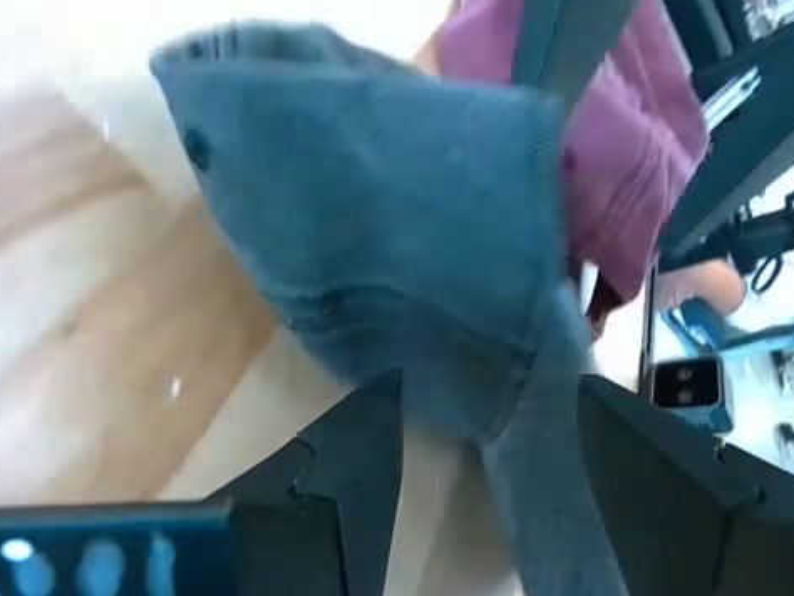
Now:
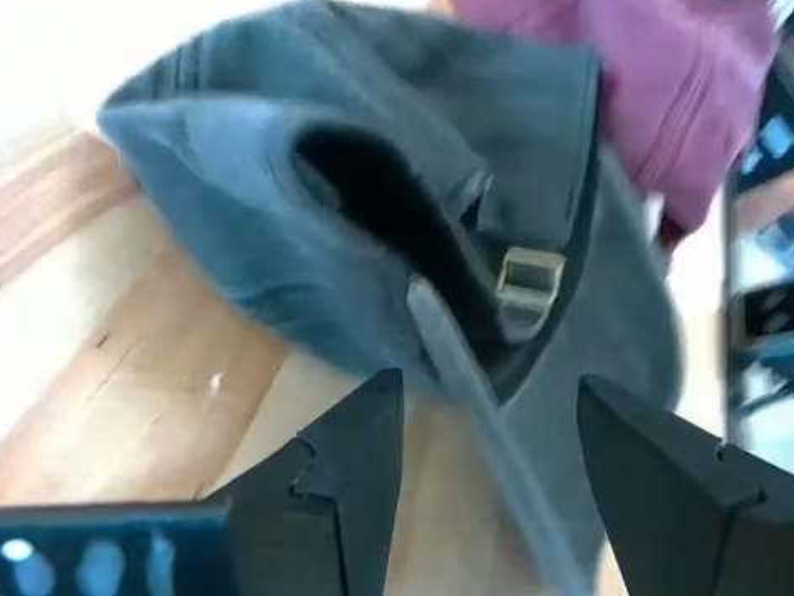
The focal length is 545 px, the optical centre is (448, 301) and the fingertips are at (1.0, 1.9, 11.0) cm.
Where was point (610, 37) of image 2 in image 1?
[574, 125]
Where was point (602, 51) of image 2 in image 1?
[566, 131]
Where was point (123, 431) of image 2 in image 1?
[71, 427]
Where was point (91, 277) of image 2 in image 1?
[64, 265]
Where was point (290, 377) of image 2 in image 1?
[249, 390]
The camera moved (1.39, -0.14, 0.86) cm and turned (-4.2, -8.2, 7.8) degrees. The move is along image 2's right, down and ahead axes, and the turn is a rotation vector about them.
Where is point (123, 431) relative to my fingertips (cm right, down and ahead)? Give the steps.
In image 1: (71, 427)
Lens distortion: small
Corrected for the turn = (71, 427) rotated by (4.2, 8.2, -7.8) degrees = (197, 417)
Disparity in x = 197 - 123 = 74 px
Pixels from centre = 197 - 448 = -251 px
Depth = (focal length · move right - pixels from centre · move ahead) / disparity = (545 · 1.39 - (-251) · 0.86) / 74 = (757.55 - (-215.86)) / 74 = 973.41 / 74 = 13.2 cm
Right of the camera = (x - centre x) · depth / focal length = (123 - 448) · 13.2 / 545 = -7.9 cm
Down from the camera = (y - centre y) · depth / focal length = (431 - 301) · 13.2 / 545 = 3.1 cm
Offset = (right, down, depth) - fingertips = (-7.9, 3.1, 13.2) - (1.0, 1.9, 11.0) = (-8.9, 1.2, 2.2) cm
Is that point where the fingertips would close? no
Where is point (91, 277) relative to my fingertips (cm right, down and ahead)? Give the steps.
In image 1: (64, 265)
Lens distortion: small
Corrected for the turn = (64, 265) rotated by (4.2, 8.2, -7.8) degrees = (166, 273)
Disparity in x = 166 - 91 = 75 px
Pixels from centre = 166 - 448 = -282 px
Depth = (focal length · move right - pixels from centre · move ahead) / disparity = (545 · 1.39 - (-282) · 0.86) / 75 = (757.55 - (-242.52)) / 75 = 1000.07 / 75 = 13.3 cm
Right of the camera = (x - centre x) · depth / focal length = (91 - 448) · 13.3 / 545 = -8.7 cm
Down from the camera = (y - centre y) · depth / focal length = (277 - 301) · 13.3 / 545 = -0.6 cm
Offset = (right, down, depth) - fingertips = (-8.7, -0.6, 13.3) - (1.0, 1.9, 11.0) = (-9.7, -2.5, 2.3) cm
Is that point where the fingertips would close? no
